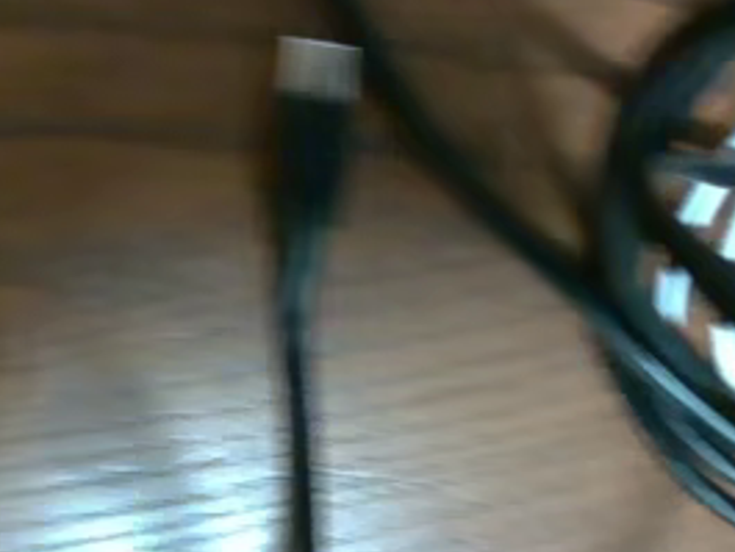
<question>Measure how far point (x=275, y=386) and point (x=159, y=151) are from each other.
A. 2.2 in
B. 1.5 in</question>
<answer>B</answer>
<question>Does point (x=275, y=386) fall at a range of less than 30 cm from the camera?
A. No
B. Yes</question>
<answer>B</answer>
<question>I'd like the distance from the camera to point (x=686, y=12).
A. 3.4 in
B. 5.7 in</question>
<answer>B</answer>
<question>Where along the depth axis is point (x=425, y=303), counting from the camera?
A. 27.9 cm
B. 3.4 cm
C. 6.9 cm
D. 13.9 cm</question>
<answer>D</answer>
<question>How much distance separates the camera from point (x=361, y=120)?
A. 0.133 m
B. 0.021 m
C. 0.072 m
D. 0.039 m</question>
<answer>A</answer>
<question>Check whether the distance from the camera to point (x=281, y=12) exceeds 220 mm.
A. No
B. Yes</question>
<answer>A</answer>
